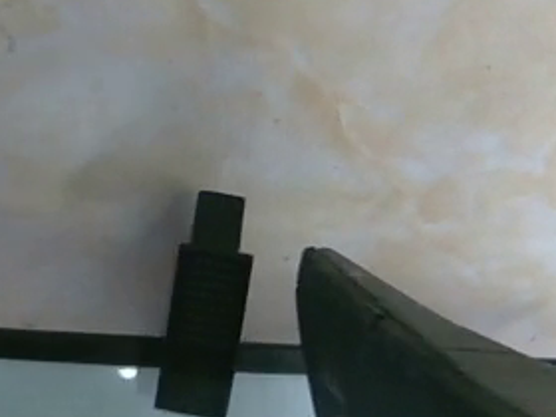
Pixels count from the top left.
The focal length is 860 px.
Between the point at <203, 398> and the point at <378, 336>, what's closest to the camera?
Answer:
Pretty sure it's the point at <378, 336>.
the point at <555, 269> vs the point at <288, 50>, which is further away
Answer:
The point at <555, 269>, I'd say.
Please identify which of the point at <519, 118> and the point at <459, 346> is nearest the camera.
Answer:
Looks like the point at <459, 346>.
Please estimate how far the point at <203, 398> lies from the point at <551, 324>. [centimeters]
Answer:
roughly 9.6 cm
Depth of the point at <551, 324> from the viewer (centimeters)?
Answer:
21.8 cm, roughly.
